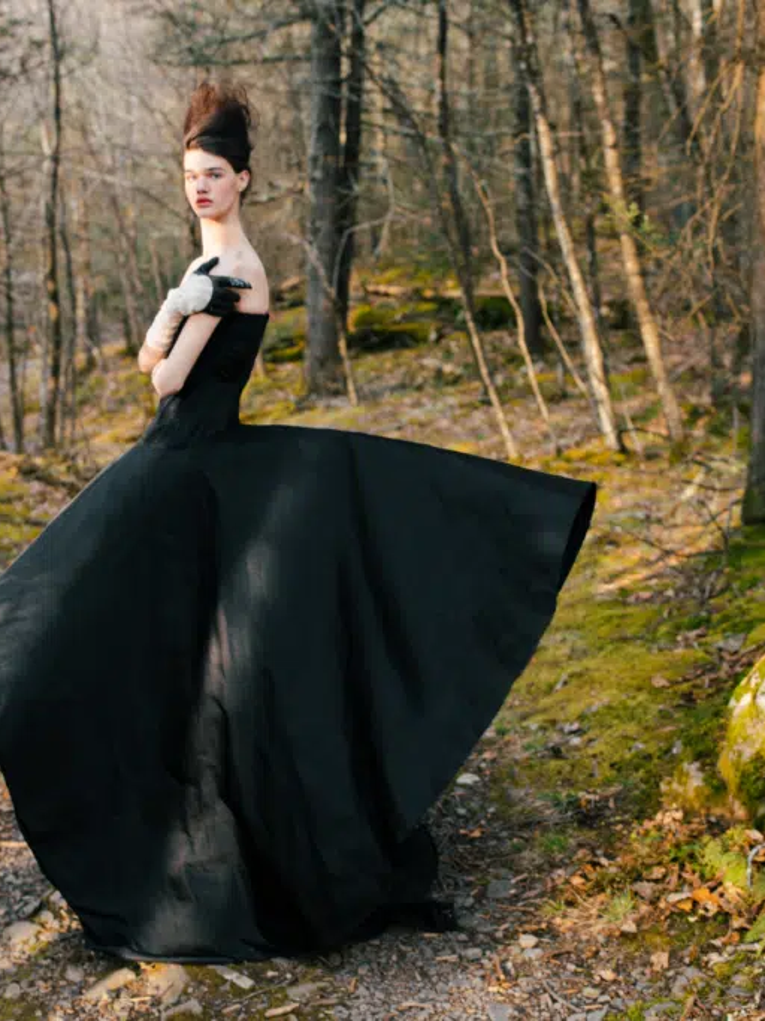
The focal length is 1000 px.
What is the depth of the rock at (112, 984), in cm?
371.7
